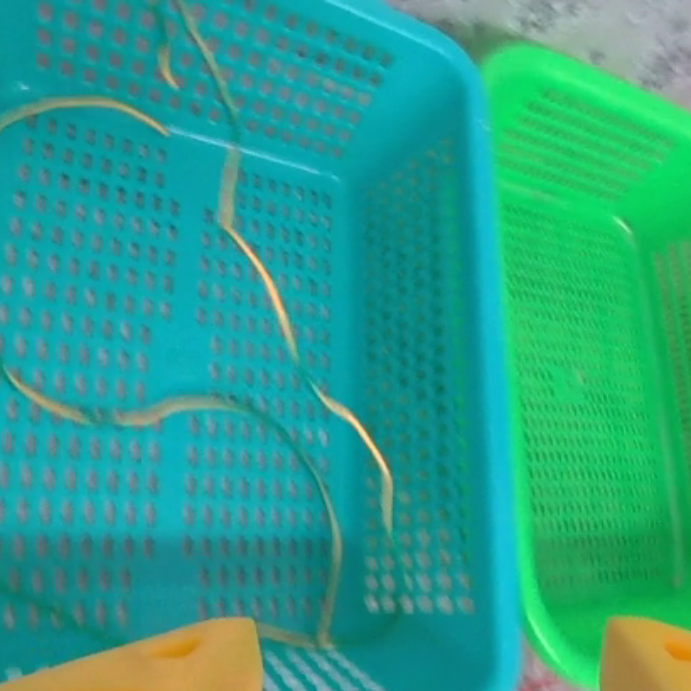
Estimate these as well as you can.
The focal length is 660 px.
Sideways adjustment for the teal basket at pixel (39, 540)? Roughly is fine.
17 centimeters to the left
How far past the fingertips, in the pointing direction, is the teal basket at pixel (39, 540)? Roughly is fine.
17 centimeters
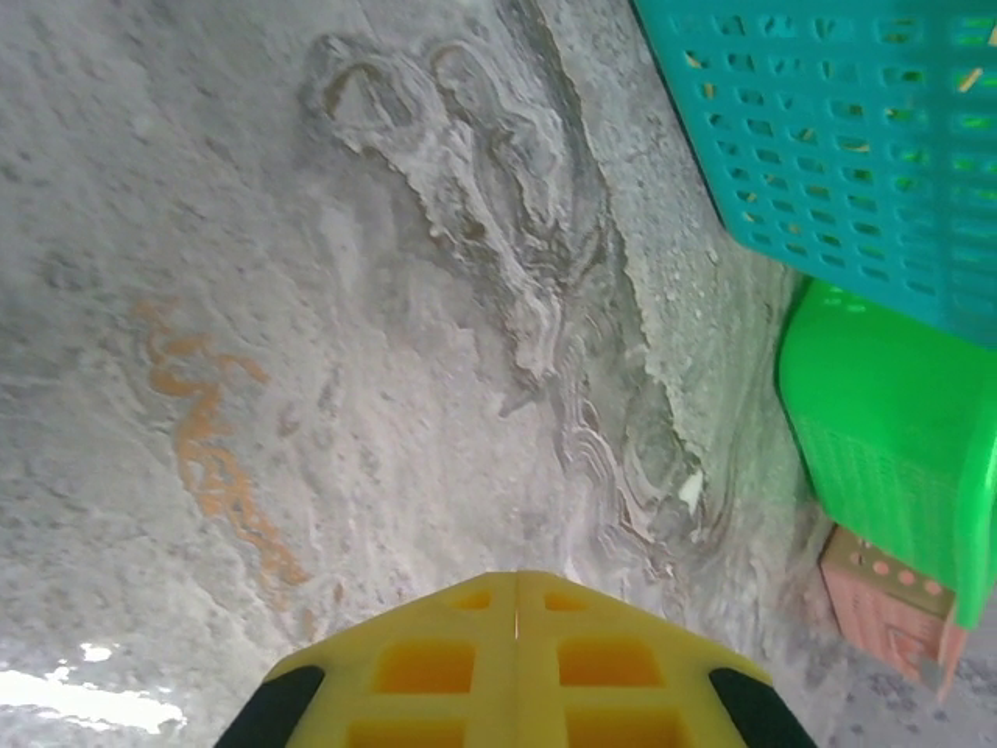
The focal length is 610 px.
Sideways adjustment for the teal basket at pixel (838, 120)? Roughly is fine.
8 centimeters to the right
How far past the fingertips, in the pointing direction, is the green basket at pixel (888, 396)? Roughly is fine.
15 centimeters
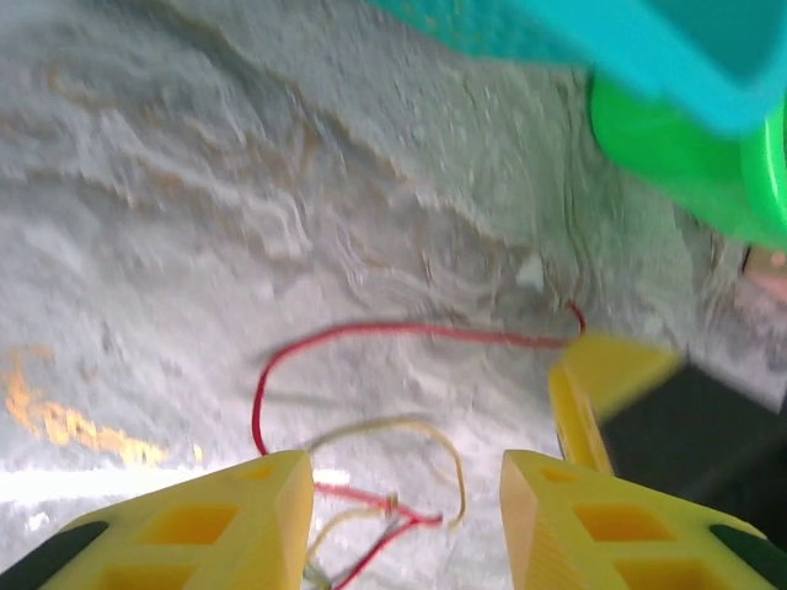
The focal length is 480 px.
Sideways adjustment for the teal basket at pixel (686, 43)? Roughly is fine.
6 centimeters to the right
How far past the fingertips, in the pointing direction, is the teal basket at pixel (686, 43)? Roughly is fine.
5 centimeters
